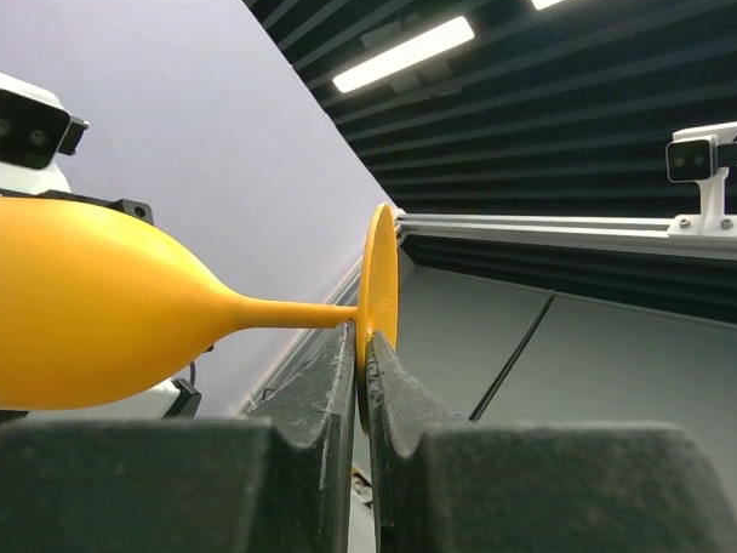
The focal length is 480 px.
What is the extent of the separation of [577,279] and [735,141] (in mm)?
2875

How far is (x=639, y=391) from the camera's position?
261.9 centimetres

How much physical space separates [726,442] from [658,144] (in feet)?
4.746

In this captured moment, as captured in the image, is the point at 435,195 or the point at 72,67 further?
the point at 435,195

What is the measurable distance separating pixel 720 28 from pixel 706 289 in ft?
4.809

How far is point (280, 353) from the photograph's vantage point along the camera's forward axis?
91.3 centimetres

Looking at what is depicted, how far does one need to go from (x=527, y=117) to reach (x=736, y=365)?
1683mm

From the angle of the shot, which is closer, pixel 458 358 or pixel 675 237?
pixel 675 237

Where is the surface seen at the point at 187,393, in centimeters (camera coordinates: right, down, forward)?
(-20.1, 13.0, 52.4)

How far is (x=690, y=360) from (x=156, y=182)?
2849mm

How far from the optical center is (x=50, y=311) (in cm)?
13.6

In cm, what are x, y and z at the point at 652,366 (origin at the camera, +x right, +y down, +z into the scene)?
(160.4, 50.9, 266.4)

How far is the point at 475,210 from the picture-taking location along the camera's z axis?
3.189 meters

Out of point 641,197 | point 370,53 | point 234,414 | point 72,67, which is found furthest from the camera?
point 370,53

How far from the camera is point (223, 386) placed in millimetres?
856

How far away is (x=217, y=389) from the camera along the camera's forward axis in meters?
0.852

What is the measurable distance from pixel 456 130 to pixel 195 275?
270.9cm

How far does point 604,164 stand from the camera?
7.313 ft

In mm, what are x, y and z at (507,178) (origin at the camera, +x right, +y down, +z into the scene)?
(811, -570, 2778)

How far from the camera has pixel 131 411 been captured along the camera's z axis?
18.77 inches

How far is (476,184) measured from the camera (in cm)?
300.6

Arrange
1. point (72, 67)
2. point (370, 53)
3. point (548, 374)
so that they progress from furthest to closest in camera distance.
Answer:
point (548, 374), point (370, 53), point (72, 67)

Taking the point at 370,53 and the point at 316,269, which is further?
the point at 370,53
